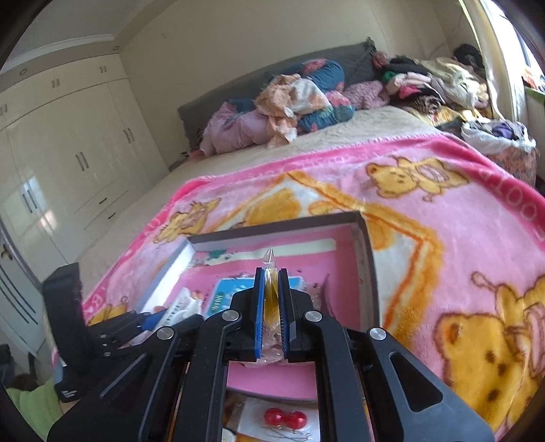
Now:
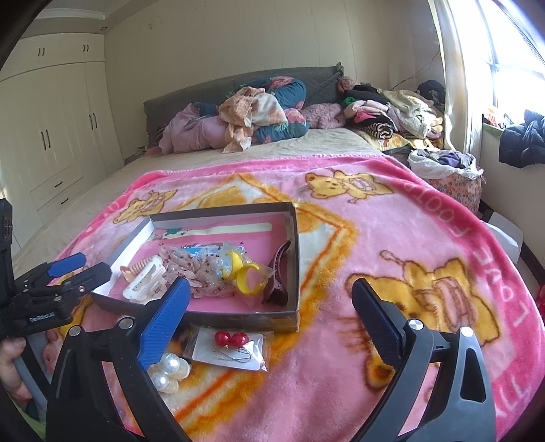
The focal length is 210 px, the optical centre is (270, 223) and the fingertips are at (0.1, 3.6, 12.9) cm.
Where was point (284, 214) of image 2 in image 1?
[351, 226]
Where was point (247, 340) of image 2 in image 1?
[305, 422]
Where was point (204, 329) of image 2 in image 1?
[253, 402]
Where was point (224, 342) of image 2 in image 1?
[276, 422]
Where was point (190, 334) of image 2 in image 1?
[235, 403]
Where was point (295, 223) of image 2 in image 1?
[367, 238]
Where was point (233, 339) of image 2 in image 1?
[288, 418]
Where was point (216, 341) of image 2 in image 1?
[266, 420]
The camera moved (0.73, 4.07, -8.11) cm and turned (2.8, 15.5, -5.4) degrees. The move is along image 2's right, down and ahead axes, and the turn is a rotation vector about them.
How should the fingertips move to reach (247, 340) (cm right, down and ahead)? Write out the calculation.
In image 1: (305, 422)
Lens distortion: too large to triangulate
Estimated depth ≈ 17.6 cm
Right of the camera ≈ -2.2 cm
Down from the camera ≈ 11.2 cm
From the fingertips = (right, down, depth) − fingertips = (-2.2, 11.2, 17.6) − (0.1, 3.6, 12.9) = (-2.3, 7.6, 4.7) cm
Between the fingers? no
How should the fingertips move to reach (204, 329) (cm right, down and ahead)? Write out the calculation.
In image 1: (253, 402)
Lens distortion: too large to triangulate
Estimated depth ≈ 19.0 cm
Right of the camera ≈ -6.8 cm
Down from the camera ≈ 11.1 cm
From the fingertips = (right, down, depth) − fingertips = (-6.8, 11.1, 19.0) − (0.1, 3.6, 12.9) = (-6.9, 7.5, 6.1) cm
Between the fingers? no
